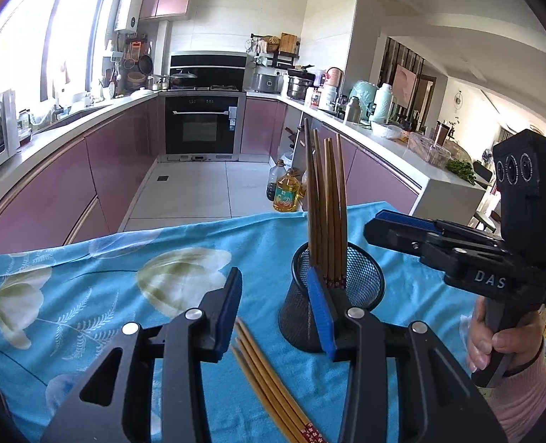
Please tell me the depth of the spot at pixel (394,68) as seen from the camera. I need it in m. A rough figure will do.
Roughly 2.4 m.
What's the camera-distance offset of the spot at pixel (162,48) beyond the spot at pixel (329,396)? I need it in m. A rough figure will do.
Roughly 1.5 m.
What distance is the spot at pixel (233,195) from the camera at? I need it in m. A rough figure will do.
It's roughly 1.8 m from the lens.
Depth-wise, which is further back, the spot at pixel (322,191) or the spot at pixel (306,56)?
That would be the spot at pixel (306,56).
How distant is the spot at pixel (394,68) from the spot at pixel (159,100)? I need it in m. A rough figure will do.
Roughly 3.3 m.
